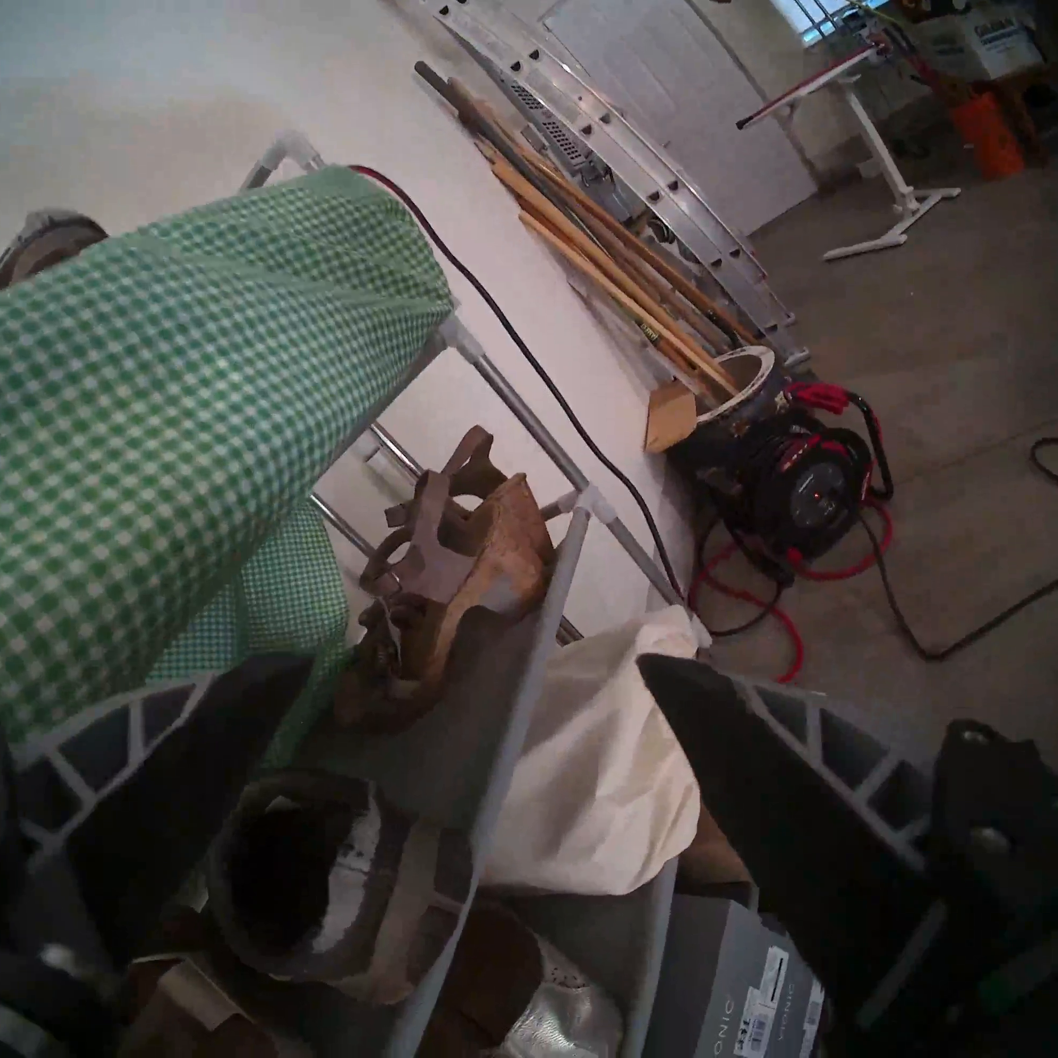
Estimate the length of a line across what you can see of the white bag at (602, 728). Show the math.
Actual size ≈ 19.5 cm
Endpoints: (585, 893), (613, 630)
Apparent size = sqrt((613 - 585)^2 + (893 - 630)^2) = 264 px
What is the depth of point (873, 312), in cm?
163.6
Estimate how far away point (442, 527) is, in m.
0.357
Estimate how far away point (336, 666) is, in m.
0.492
